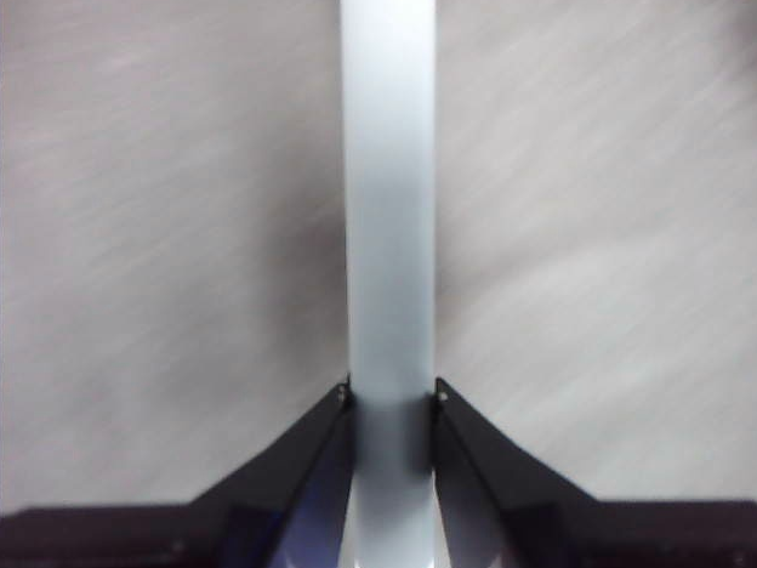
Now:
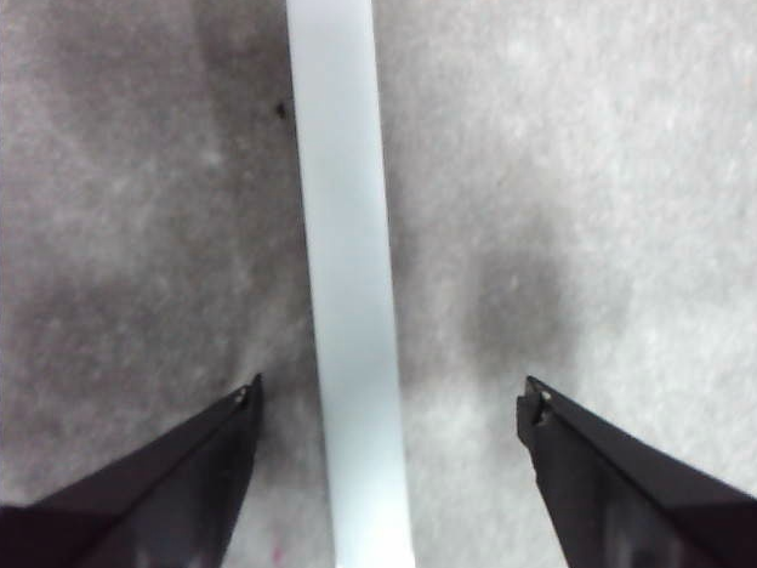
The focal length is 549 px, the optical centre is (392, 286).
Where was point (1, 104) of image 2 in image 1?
[275, 185]
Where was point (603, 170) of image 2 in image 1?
[563, 176]
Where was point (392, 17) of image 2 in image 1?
[439, 122]
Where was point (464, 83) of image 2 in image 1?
[479, 145]
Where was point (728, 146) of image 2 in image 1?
[638, 153]
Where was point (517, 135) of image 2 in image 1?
[511, 165]
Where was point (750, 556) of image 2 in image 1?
on the gripper
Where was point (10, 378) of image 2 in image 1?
[289, 296]
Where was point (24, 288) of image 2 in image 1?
[291, 258]
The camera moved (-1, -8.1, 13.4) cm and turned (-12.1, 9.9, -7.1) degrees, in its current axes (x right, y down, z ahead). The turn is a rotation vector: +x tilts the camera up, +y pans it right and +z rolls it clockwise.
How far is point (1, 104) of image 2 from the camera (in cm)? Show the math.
In image 1: (275, 185)
Lens distortion: small
Corrected for the turn = (275, 185) rotated by (12.1, -9.9, 7.1) degrees = (182, 27)
Shift in x = 182 − 1 = 181 px
Pixels from centre = 182 − 392 = -210 px
Depth = (focal length × move right − pixels from centre × move ahead) ÷ shift = (549 × (-1) − (-210) × 13.4) ÷ 181 = (-549 − (-2814)) ÷ 181 = 2265 ÷ 181 = 12.5 cm
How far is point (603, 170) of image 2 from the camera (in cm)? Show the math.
In image 1: (563, 176)
Lens distortion: small
Corrected for the turn = (563, 176) rotated by (12.1, -9.9, 7.1) degrees = (490, 73)
Shift in x = 490 − 603 = -113 px
Pixels from centre = 490 − 392 = 98 px
Depth = (focal length × move right − pixels from centre × move ahead) ÷ shift = (549 × (-1) − 98 × 13.4) ÷ (-113) = (-549 − 1313.2) ÷ (-113) = -1862.2 ÷ (-113) = 16.5 cm
